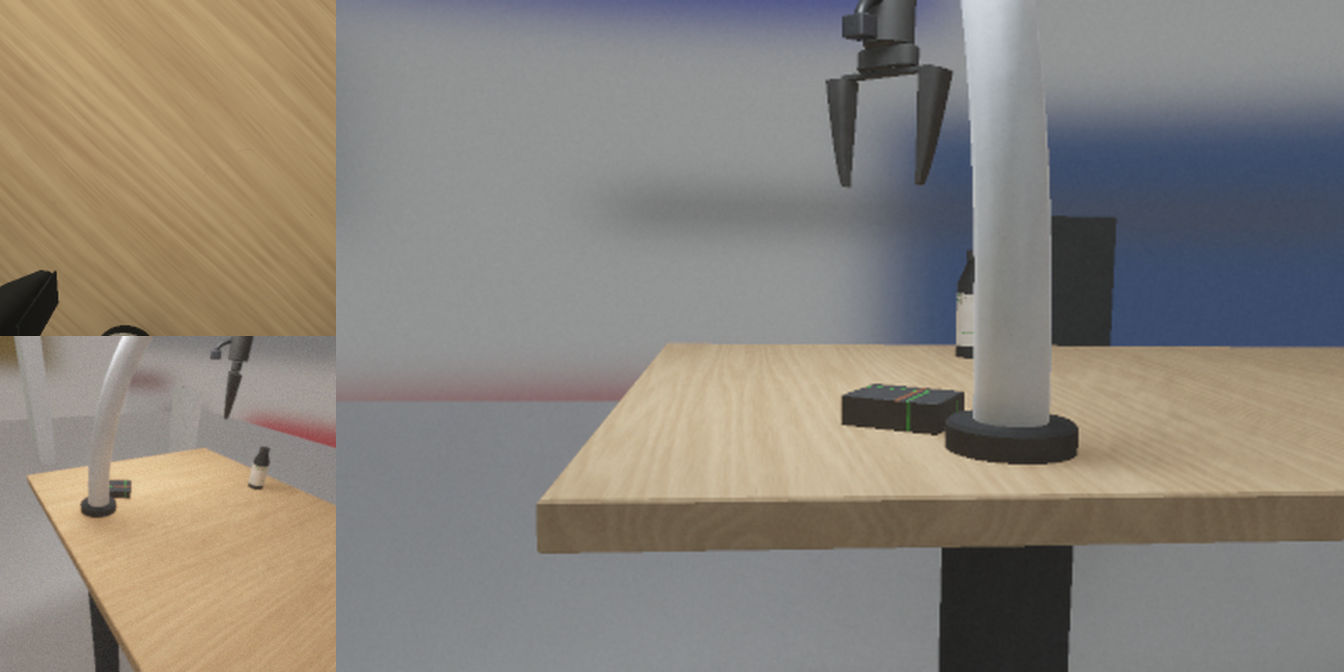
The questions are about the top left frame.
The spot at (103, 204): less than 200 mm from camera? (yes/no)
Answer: no
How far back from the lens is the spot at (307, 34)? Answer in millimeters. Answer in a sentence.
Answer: The camera is separated from the spot at (307, 34) by 343 mm.
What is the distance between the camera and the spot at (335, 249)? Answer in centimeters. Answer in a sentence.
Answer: From where the picture was taken, the spot at (335, 249) is about 36.1 cm away.
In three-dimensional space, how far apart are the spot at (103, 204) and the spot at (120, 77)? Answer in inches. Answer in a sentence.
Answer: The spot at (103, 204) and the spot at (120, 77) sit about 3.7 in from each other.
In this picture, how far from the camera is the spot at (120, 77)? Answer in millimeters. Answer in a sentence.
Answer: The spot at (120, 77) has a depth from the camera of 350 mm.
